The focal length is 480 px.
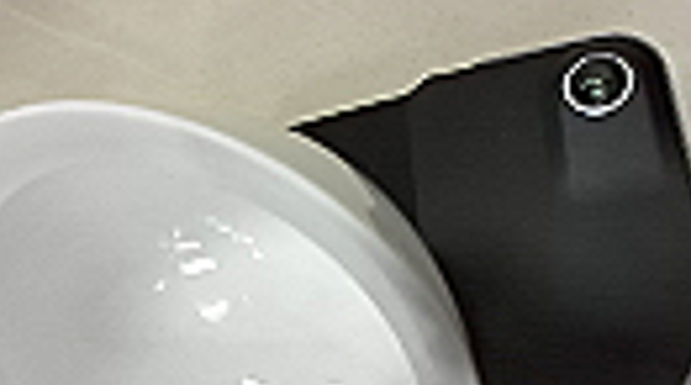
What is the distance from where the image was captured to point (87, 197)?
16.3 centimetres

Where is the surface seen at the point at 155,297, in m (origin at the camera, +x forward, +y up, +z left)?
(0.179, -0.040, 0.071)

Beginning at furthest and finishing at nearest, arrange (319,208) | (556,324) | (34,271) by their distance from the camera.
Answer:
1. (556,324)
2. (34,271)
3. (319,208)

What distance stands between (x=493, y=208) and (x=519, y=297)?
0.08 m

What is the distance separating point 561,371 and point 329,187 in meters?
0.31

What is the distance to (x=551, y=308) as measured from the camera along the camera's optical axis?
1.251 ft

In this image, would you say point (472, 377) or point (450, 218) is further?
point (450, 218)

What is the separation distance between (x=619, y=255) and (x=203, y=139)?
35.4 centimetres

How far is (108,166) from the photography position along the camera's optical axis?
0.16m

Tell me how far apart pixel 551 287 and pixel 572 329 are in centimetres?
3.6

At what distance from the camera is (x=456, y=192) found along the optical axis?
0.44 metres

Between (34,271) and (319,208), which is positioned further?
(34,271)

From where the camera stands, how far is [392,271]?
0.14 metres

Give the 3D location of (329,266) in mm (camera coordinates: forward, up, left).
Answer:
(159, -25, 5)

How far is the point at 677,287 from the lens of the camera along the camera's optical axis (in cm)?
34.4

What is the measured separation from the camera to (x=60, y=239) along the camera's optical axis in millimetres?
170

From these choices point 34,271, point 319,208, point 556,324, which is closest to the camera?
point 319,208

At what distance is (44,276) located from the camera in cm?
17.5

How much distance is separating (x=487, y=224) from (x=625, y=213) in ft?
0.36

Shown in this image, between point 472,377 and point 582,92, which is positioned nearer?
point 472,377

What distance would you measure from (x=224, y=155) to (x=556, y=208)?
1.115 feet

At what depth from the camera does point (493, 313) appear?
1.314ft

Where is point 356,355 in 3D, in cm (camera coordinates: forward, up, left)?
(16.1, -5.6, -0.4)
